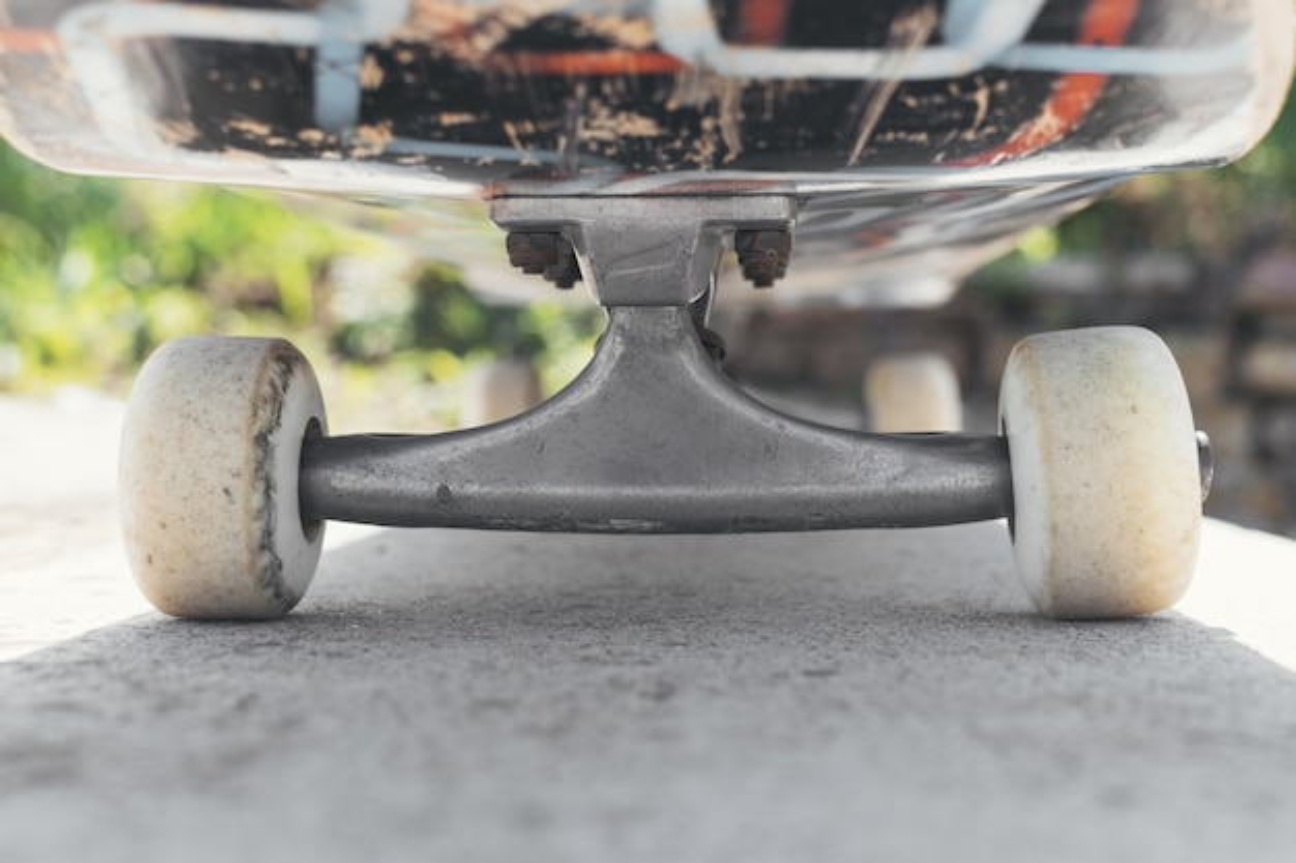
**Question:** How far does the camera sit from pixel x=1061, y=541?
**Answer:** 16.3in.

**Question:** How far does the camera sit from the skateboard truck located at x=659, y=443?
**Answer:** 16.5in.

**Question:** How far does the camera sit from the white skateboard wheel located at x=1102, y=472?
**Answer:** 16.2in.

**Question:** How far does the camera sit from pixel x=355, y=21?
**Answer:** 14.3in.

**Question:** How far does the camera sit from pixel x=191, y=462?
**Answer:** 16.4in.

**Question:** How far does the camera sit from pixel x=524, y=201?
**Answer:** 16.3in.

